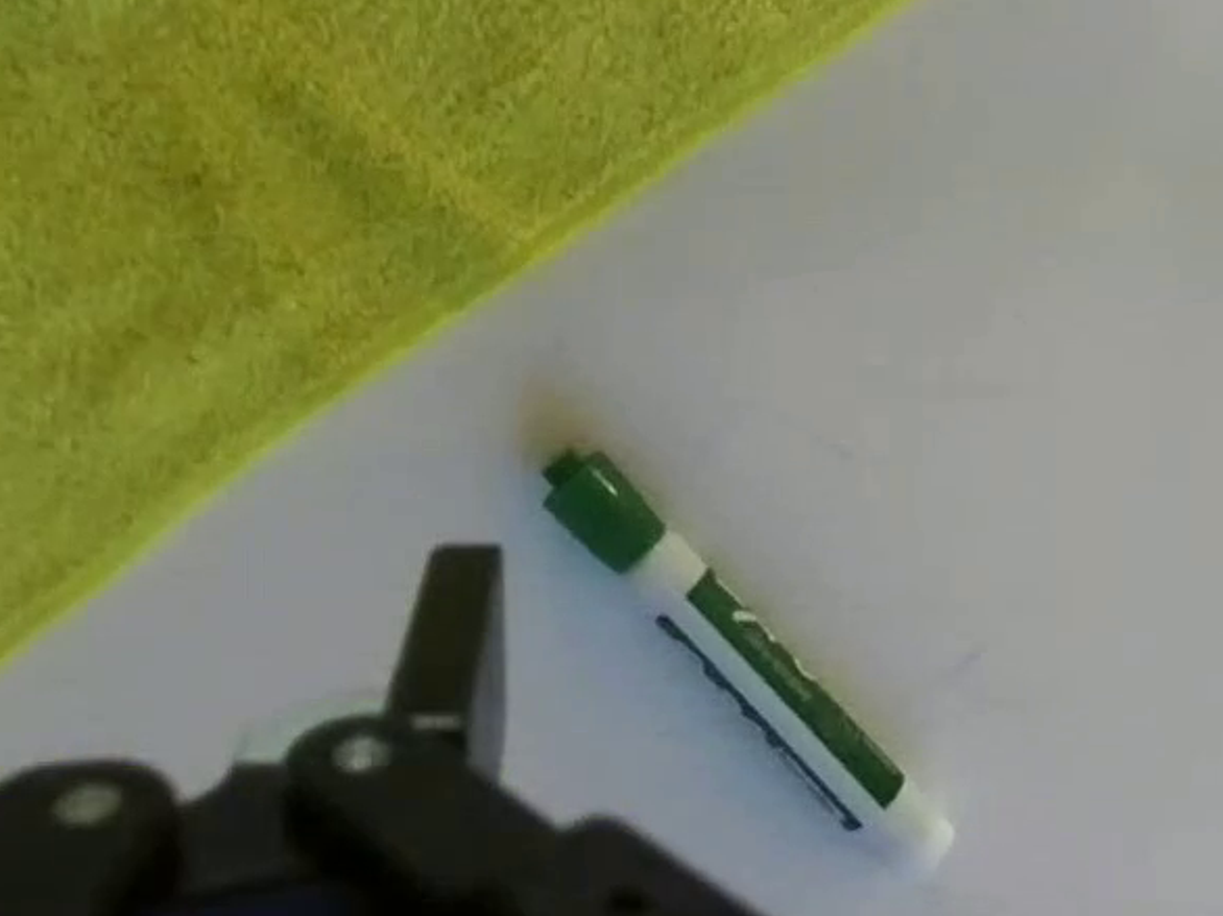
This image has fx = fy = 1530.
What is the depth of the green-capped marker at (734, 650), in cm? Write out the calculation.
Actual size ≈ 12.5 cm
Edges: (552, 457), (927, 855)
Size in pixels = √((927 − 552)² + (855 − 457)²) = 547 px
Depth = focal length × actual size / size in pixels = 1530 × 12.5 / 547 = 35.0 cm
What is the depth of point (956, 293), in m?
0.339
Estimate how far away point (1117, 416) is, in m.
0.340
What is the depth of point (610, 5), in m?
0.334
